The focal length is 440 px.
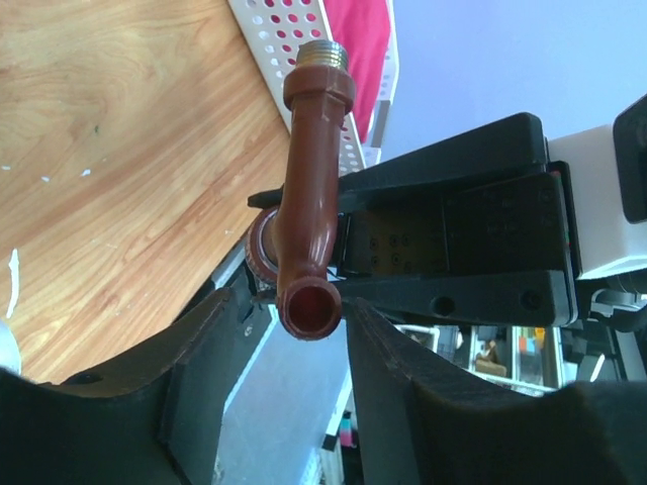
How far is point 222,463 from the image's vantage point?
429 millimetres

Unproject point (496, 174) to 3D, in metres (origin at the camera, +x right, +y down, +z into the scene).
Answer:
(0.069, -0.028, 0.181)

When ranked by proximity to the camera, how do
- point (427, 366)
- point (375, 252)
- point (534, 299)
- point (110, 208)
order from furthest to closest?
point (110, 208) > point (375, 252) > point (534, 299) > point (427, 366)

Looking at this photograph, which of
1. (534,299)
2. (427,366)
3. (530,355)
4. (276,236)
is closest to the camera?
(427,366)

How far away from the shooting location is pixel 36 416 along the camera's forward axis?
41 mm

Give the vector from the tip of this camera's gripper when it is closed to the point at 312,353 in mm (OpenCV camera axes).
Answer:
(-6, 152, 529)

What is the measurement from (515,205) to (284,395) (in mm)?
471

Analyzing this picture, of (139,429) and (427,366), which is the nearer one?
(139,429)

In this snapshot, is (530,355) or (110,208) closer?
(110,208)

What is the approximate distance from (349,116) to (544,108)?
36.6cm

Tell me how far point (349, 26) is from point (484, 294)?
0.378 meters

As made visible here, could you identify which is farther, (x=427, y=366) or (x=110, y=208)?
(x=110, y=208)

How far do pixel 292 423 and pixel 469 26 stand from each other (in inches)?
24.05

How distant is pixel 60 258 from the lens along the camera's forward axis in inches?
8.95

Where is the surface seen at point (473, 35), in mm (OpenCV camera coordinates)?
(207, -287, 621)

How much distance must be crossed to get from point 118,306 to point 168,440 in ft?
0.738

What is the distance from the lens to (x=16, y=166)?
0.652 feet

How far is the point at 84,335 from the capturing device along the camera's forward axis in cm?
24.9

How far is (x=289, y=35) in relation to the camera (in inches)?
14.75

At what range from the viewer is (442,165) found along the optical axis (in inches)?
7.35

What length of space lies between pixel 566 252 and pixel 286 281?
0.359ft

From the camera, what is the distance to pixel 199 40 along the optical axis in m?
0.324

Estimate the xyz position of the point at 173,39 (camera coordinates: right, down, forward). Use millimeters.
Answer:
(-104, -141, 295)

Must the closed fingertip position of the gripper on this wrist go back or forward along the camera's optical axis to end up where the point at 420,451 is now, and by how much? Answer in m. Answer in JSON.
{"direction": "back", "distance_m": 0.084}

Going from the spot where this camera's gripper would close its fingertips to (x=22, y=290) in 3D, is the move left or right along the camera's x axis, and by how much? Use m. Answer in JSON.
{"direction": "left", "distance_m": 0.141}

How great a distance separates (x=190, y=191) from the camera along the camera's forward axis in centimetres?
33.4

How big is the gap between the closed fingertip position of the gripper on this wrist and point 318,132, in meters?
0.060
